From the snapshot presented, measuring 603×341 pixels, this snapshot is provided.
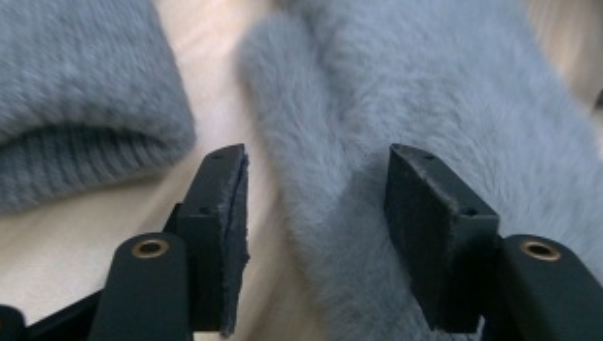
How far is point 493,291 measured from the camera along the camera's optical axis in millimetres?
71

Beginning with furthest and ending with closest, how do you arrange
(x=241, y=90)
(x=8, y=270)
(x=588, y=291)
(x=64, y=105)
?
1. (x=241, y=90)
2. (x=8, y=270)
3. (x=64, y=105)
4. (x=588, y=291)

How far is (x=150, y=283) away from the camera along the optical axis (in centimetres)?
6.0

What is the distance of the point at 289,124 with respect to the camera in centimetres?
10.9

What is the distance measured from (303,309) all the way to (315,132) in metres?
0.050

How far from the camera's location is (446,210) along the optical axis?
0.233 feet

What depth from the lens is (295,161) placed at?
0.105 meters

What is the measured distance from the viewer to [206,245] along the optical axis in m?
0.071

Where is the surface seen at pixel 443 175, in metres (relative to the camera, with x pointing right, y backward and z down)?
(0.026, -0.080, 0.001)

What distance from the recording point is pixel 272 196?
131mm

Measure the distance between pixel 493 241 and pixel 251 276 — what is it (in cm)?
6.9

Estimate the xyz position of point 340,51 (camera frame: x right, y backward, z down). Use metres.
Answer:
(0.010, -0.112, -0.032)

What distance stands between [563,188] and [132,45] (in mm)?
110

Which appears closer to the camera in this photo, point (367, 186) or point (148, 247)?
point (148, 247)

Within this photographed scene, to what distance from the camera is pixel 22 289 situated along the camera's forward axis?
0.109 metres

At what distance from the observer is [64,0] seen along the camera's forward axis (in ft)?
0.327

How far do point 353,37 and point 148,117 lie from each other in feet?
0.189

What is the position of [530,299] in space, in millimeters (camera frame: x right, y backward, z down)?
(31, -59, 17)

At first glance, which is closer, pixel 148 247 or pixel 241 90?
pixel 148 247

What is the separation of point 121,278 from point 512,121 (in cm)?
9.2

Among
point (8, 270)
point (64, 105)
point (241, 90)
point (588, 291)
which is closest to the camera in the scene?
point (588, 291)

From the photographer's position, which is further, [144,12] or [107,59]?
[144,12]

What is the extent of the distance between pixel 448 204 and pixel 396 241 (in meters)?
0.024
